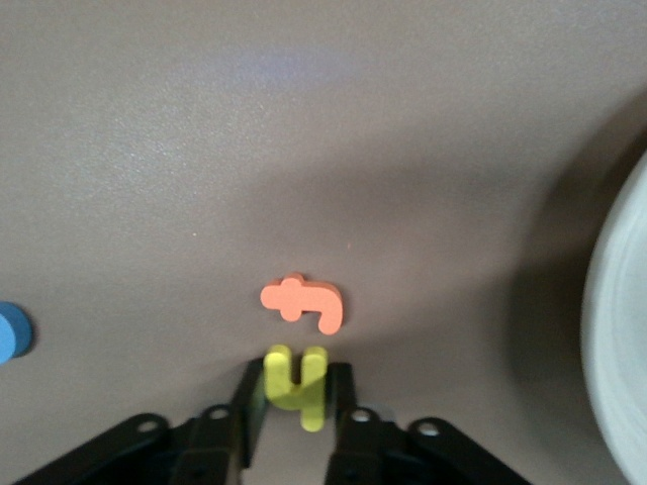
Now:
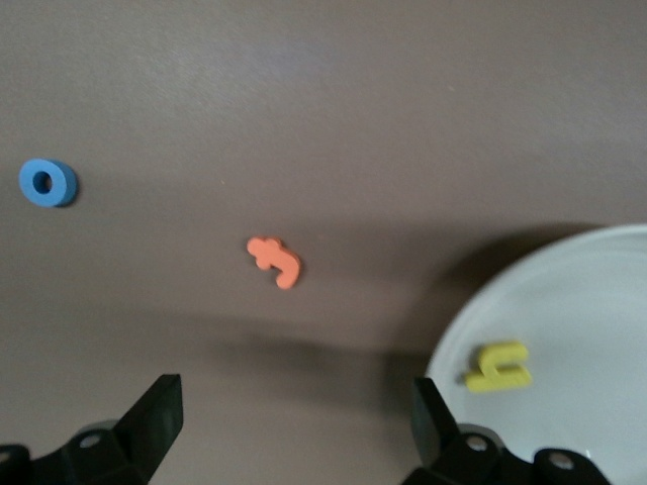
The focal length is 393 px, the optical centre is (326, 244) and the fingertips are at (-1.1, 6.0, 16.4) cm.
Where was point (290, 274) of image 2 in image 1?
[332, 311]
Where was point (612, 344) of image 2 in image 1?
out of view
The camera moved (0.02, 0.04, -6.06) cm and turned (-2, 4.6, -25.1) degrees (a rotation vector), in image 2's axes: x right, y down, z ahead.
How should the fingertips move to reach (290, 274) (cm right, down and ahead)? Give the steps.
Same point in image 1: (332, 311)
Lens distortion: small
With the camera's turn undone = (332, 311) rotated by (2, -4.6, 25.1) degrees = (275, 287)
Shift in x = 275 - 290 = -15 px
Pixels from centre = 275 - 326 = -51 px
Depth = (focal length · move right - pixels from centre · move ahead) / shift = (393 · 0.02 - (-51) · (-6.06)) / (-15) = (7.86 - 309.06) / (-15) = -301.2 / (-15) = 20.1 cm
Right of the camera = (x - centre x) · depth / focal length = (290 - 326) · 20.1 / 393 = -1.8 cm
Down from the camera = (y - centre y) · depth / focal length = (274 - 244) · 20.1 / 393 = 1.5 cm
From the fingertips = (right, down, depth) - fingertips = (-1.8, 1.5, 20.1) - (-1.1, 6.0, 16.4) = (-0.7, -4.5, 3.7) cm
Is that point where the fingertips would close? no
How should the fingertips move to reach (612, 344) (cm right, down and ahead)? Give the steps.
Same point in image 1: out of view, so can't triangulate
Estimated depth ≈ 20.9 cm
Right of the camera ≈ 15.4 cm
Down from the camera ≈ 5.4 cm
From the fingertips = (right, down, depth) - fingertips = (15.4, 5.4, 20.9) - (-1.1, 6.0, 16.4) = (16.5, -0.6, 4.5) cm
Is that point where the fingertips would close? no
